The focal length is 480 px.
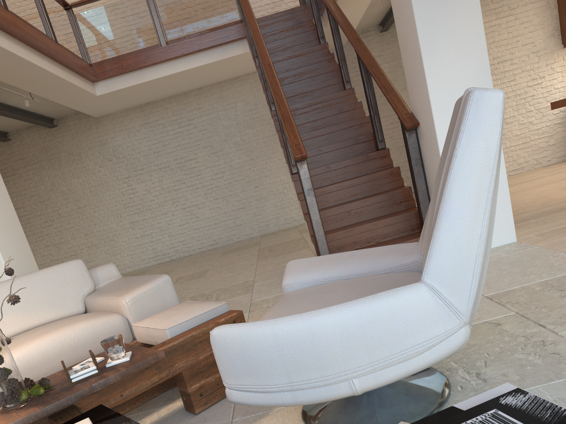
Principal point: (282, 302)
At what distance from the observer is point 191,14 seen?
282 inches

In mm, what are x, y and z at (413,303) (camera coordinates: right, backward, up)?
(368, -1361, -6)

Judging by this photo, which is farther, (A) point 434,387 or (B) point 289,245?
(B) point 289,245

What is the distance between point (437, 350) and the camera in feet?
4.52

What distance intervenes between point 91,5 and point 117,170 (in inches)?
109

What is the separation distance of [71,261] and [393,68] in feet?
24.5

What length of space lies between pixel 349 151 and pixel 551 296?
3068 mm

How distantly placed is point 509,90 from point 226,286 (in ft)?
18.5

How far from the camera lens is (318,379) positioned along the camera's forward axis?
1.37m

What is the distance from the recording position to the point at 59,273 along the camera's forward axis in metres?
3.39

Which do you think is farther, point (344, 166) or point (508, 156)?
point (508, 156)

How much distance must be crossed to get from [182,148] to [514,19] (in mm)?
5766

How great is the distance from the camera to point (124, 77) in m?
7.36

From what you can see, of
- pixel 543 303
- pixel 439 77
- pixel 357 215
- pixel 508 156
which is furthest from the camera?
pixel 508 156

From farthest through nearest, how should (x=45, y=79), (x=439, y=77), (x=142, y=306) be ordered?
(x=45, y=79) > (x=439, y=77) > (x=142, y=306)

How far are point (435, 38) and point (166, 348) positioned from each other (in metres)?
2.79

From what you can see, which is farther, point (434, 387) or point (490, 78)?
point (490, 78)

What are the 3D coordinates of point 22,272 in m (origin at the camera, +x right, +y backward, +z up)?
(-2.04, -3.77, 0.23)

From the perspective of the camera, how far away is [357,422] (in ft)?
5.51

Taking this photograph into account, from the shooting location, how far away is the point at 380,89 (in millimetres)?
4328

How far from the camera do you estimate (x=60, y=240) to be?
930cm

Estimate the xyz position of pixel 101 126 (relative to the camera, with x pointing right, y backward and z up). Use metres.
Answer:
(-3.33, -8.84, 3.21)

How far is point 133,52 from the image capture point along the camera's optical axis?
23.7 ft
